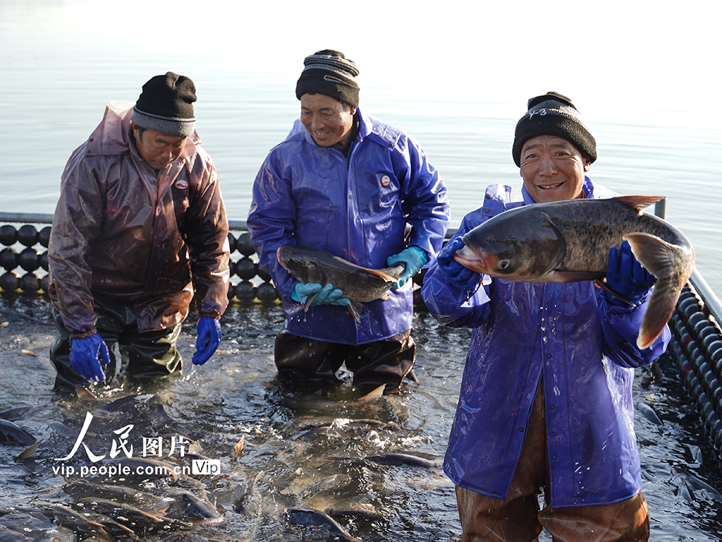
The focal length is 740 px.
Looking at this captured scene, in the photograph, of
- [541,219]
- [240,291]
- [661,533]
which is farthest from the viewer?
[240,291]

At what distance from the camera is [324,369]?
5.50 m

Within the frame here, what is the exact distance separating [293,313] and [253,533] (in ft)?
5.57

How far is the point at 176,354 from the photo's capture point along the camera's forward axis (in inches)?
228

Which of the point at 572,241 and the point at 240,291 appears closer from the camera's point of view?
the point at 572,241

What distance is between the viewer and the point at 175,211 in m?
5.19

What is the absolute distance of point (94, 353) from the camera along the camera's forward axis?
4.90 meters

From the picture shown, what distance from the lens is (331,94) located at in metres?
4.60

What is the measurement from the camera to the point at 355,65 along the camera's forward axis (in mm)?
4898

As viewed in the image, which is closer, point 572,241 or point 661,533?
point 572,241

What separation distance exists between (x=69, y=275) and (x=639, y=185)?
37.8 ft

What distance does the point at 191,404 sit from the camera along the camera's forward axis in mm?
5555

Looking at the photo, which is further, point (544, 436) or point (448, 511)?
point (448, 511)

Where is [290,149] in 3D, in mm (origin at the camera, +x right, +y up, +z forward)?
(-468, 799, 4914)

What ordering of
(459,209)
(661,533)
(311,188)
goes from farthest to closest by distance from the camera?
(459,209) → (311,188) → (661,533)

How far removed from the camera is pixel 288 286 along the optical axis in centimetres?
500

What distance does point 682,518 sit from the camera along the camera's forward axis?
13.8 feet

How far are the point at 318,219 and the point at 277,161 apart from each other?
1.53 feet

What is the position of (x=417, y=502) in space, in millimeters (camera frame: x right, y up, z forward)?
(327, -1347, 4336)

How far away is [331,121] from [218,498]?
2358 millimetres

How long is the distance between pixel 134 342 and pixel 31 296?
270 cm

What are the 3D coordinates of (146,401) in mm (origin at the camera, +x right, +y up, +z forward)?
(-1538, -932, 5324)

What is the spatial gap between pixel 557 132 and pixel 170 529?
2.77m
